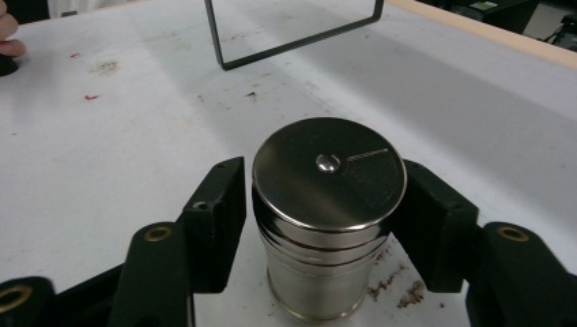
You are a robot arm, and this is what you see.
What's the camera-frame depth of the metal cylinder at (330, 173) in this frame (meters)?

0.074 meters

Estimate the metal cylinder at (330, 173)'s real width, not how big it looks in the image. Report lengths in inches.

1.3 inches

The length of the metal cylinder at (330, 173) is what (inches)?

2.5 inches

